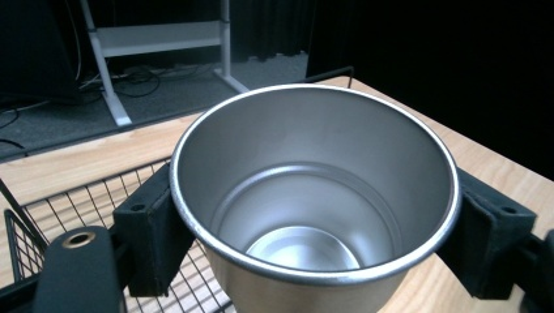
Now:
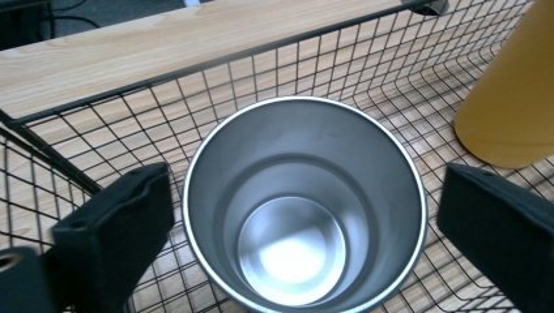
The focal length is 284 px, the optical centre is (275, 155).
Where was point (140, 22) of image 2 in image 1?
[86, 145]
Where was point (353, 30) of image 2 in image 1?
hidden
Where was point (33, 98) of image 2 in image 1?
out of view
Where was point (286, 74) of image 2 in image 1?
hidden
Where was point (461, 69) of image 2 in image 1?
hidden
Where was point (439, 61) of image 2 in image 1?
hidden
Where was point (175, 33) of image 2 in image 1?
[114, 150]
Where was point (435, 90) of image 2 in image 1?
hidden
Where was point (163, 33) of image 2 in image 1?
[105, 151]
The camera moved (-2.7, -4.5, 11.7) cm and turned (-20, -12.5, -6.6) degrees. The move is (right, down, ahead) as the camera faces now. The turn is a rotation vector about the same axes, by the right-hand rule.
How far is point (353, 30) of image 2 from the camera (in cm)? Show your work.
In image 1: hidden, so can't triangulate
Estimated depth ≈ 26.5 cm
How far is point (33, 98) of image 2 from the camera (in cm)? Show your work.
In image 1: out of view, so can't triangulate
Estimated depth ≈ 21.9 cm
